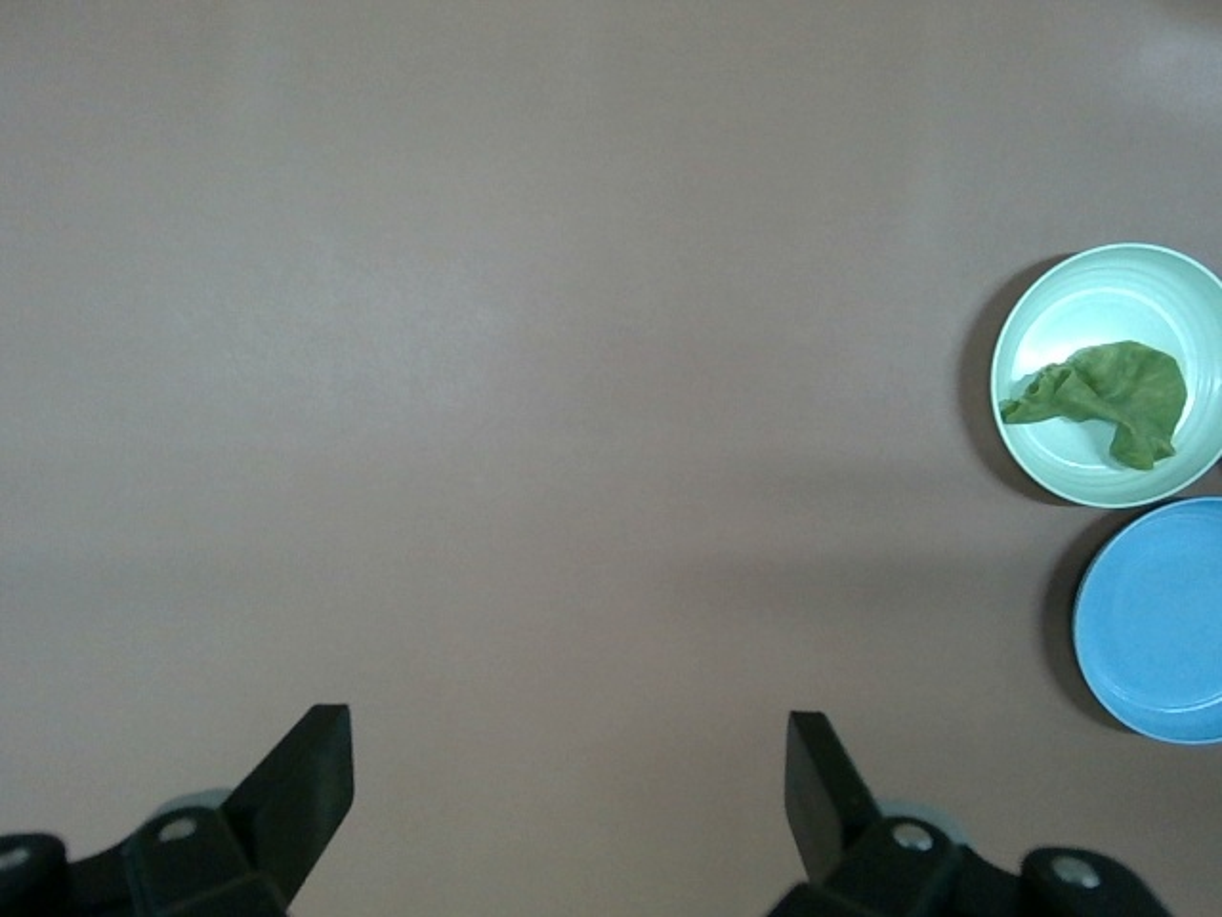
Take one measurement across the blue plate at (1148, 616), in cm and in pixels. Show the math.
Actual size ≈ 17.8 cm
Edges: (1147, 514), (1147, 734)
Apparent size = 734 − 514 = 220 px
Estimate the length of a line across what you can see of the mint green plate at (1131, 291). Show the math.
Actual size ≈ 19.9 cm
Edges: (1106, 247), (1106, 507)
Apparent size = 507 − 247 = 260 px
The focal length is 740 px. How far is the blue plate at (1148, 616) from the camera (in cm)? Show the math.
Depth = focal length × actual size ÷ apparent size = 740 × 17.8 ÷ 220 = 59.9 cm
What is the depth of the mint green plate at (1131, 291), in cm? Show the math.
Depth = focal length × actual size ÷ apparent size = 740 × 19.9 ÷ 260 = 56.6 cm
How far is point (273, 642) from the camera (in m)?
0.592
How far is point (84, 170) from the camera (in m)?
0.559
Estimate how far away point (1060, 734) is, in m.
0.607
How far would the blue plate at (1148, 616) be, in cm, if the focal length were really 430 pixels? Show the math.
Depth = focal length × actual size ÷ apparent size = 430 × 17.8 ÷ 220 = 34.8 cm
